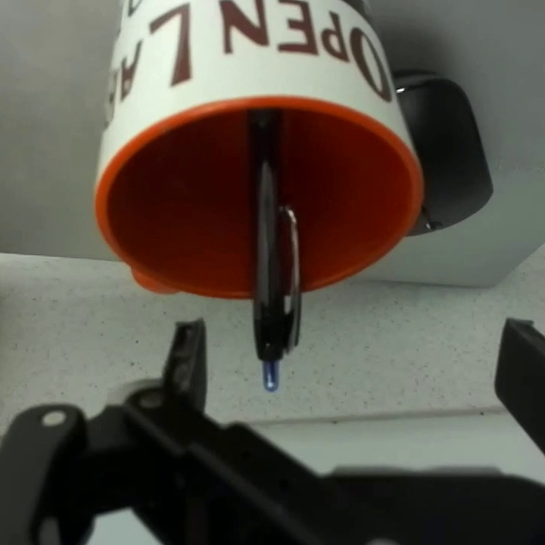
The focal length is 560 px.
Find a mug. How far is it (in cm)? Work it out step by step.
Pixel: (228, 57)
Edge pixels: (101, 149), (412, 149)
Size in the image = 412 - 101 = 311 px
Physical size: about 7.1 cm
Distance = focal length * physical size / size in the image = 560 * 7.1 / 311 = 12.8 cm
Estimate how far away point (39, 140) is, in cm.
24.6
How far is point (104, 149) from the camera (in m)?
0.13
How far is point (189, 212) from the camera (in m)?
0.17
